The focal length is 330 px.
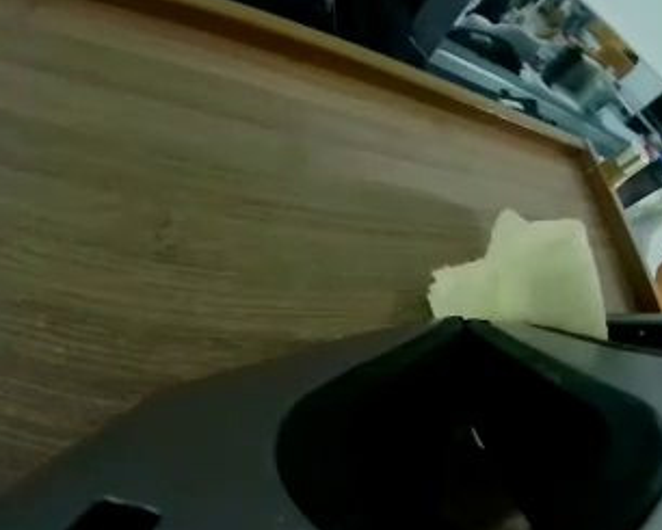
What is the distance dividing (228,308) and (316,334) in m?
0.029

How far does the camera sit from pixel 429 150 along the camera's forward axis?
156 millimetres

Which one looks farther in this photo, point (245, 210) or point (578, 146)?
point (578, 146)

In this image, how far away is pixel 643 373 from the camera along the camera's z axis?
53mm

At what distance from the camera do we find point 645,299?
15.9 centimetres

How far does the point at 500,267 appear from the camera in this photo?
0.389 ft

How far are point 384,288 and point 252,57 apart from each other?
0.120m

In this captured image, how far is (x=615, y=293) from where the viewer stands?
0.539ft

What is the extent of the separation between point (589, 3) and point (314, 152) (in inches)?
23.51

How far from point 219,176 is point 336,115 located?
6.0cm

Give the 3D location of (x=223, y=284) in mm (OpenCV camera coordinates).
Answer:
(-34, 7, 114)

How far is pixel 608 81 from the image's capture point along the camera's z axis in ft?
2.759

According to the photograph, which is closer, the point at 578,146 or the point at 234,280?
the point at 234,280

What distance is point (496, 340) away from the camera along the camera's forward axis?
3.54 inches

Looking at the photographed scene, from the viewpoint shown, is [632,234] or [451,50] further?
[451,50]

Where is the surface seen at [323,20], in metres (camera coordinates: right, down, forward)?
(-0.037, -0.361, 0.422)

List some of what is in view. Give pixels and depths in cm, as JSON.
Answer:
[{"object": "cloth", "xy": [526, 275], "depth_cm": 11.1}]

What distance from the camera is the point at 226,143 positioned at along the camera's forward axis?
0.413 feet
